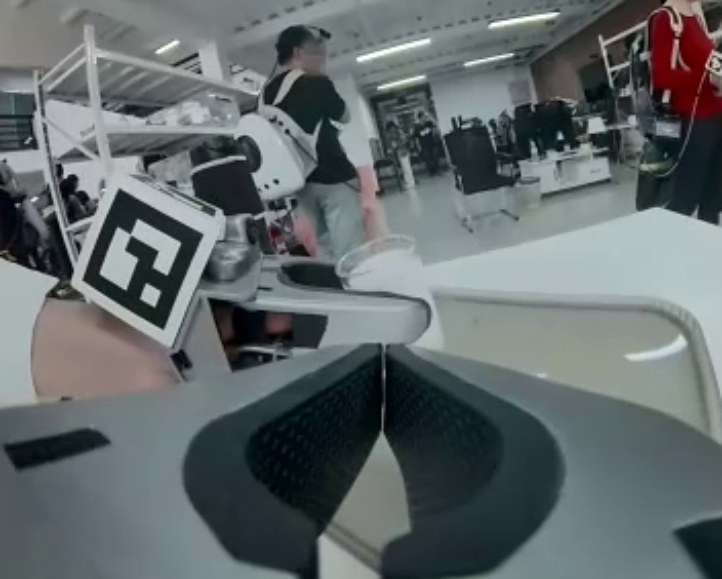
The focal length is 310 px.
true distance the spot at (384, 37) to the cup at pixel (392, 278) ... 4.84 metres.
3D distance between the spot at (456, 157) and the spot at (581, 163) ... 1.68 metres.
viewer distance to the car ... Not in frame.
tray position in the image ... (606, 362)
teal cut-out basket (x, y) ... Not found.
